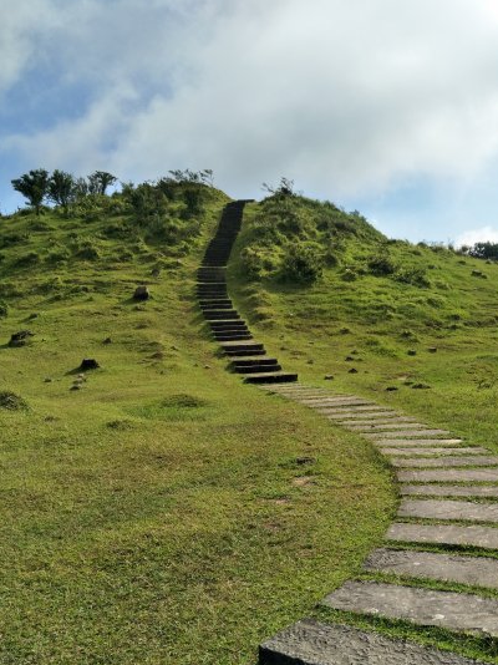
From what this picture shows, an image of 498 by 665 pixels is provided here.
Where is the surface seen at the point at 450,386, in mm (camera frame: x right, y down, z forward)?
(3760, 1012, 10818)

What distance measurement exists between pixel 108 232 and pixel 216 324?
1384cm

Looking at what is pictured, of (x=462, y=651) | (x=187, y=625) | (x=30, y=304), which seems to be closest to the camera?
(x=462, y=651)

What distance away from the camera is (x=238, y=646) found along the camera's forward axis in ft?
9.42

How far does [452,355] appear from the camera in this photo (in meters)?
14.7

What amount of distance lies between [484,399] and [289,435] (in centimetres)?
379

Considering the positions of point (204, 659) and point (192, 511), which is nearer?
point (204, 659)

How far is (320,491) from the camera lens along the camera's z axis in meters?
5.00

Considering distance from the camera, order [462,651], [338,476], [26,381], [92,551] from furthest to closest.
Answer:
[26,381], [338,476], [92,551], [462,651]

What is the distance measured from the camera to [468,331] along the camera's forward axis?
58.0ft

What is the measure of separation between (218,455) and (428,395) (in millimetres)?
4950

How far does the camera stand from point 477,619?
2.86 metres

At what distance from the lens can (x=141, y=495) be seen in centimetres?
514

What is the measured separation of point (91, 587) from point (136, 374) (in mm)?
8921

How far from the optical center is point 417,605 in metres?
3.03

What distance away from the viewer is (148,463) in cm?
602

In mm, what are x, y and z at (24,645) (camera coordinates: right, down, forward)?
(-1173, 1635, 3028)

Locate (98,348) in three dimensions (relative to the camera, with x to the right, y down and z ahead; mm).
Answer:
(-3854, 401, 15023)

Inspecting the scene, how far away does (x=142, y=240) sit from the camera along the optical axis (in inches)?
1076

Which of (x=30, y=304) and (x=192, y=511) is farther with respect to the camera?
(x=30, y=304)

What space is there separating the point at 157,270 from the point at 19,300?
17.5 ft

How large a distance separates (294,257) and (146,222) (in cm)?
947

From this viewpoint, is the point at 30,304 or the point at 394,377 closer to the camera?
the point at 394,377
